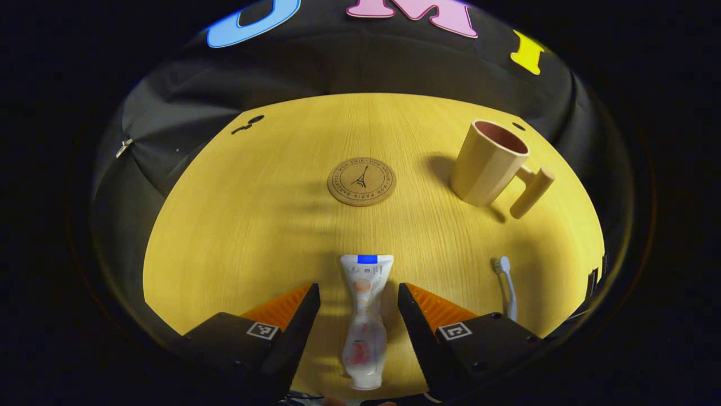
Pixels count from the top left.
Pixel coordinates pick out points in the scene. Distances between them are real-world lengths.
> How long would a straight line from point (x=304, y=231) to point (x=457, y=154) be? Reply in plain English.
Measured in 3D, the distance from point (x=304, y=231) to point (x=457, y=154) is 11.3 in.
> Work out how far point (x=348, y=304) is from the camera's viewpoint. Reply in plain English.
The distance from the camera to point (x=348, y=304) comes out to 5.9 in.
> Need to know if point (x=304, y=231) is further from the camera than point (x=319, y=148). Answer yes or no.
No
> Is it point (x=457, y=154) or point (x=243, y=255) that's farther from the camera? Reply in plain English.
As for point (x=457, y=154) and point (x=243, y=255), the farther away is point (x=457, y=154).
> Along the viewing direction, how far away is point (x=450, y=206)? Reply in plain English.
From where the picture was taken, point (x=450, y=206) is about 8.4 in away.
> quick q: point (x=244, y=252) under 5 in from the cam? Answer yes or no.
No
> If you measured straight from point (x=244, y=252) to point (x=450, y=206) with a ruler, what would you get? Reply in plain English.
Measured in 3D, the distance from point (x=244, y=252) to point (x=450, y=206) is 10.5 in.
